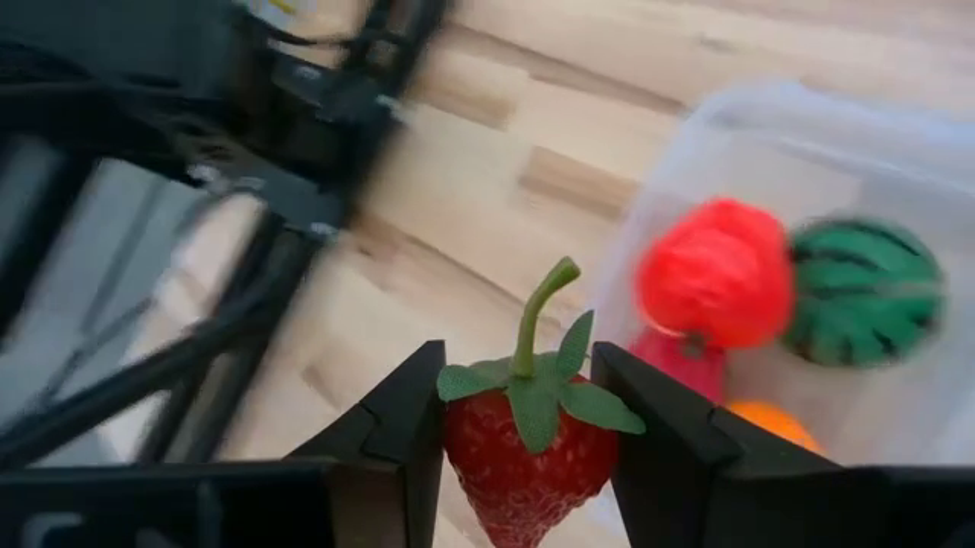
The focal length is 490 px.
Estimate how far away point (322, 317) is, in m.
0.388
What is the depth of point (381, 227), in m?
0.378
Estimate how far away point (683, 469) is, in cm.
7.0
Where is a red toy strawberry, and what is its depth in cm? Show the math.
Position in the image: (533, 419)
Edge pixels: (494, 361), (605, 480)
Apparent size = sqrt((605 - 494)^2 + (480 - 361)^2) = 163 px
Actual size: about 2.9 cm
Distance from the camera = focal length * actual size / apparent size = 490 * 2.9 / 163 = 8.7 cm
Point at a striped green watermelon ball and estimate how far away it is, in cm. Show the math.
Position in the image: (869, 273)
Edge pixels: (860, 367), (871, 222)
Apparent size = sqrt((871 - 860)^2 + (367 - 222)^2) = 145 px
Actual size: about 5.5 cm
Distance from the camera = focal length * actual size / apparent size = 490 * 5.5 / 145 = 18.6 cm
